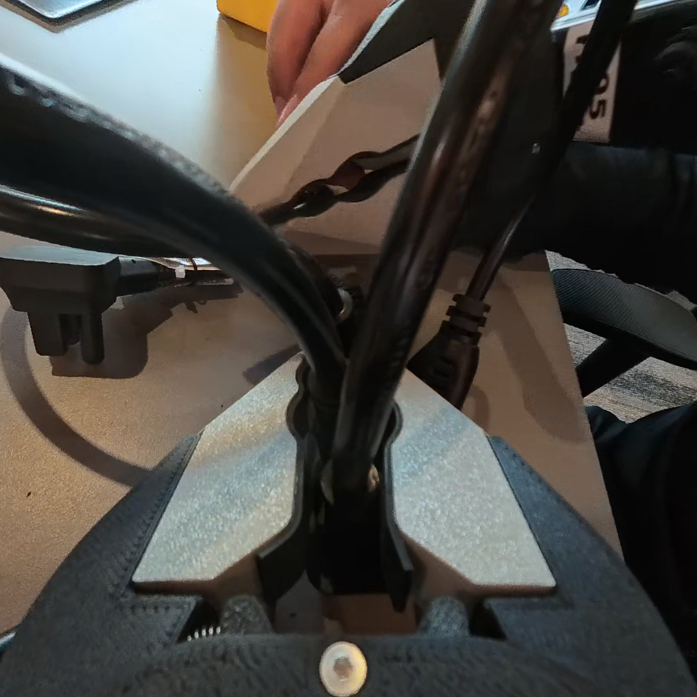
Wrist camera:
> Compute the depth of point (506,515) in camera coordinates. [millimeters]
71
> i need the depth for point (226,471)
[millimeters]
82
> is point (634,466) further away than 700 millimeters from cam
No.
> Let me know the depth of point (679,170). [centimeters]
31.8
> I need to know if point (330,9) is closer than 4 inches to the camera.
No.
